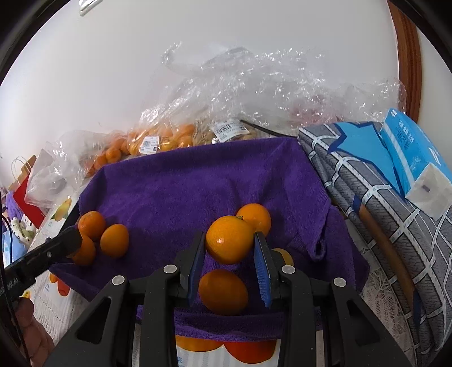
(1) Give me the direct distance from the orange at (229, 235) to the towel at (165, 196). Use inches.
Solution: Close to 5.6 in.
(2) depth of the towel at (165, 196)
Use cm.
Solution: Roughly 21.8 cm.
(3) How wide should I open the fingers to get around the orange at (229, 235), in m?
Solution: I'd put it at 0.030 m.
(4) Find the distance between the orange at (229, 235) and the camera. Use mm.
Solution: Estimated at 106 mm.
